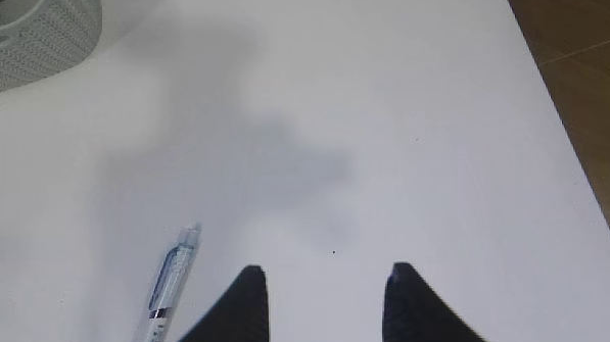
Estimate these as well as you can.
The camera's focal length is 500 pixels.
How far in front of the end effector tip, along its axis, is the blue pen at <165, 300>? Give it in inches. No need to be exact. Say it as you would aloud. seven inches
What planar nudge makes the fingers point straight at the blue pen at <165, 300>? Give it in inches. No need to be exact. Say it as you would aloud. four inches to the left and six inches down
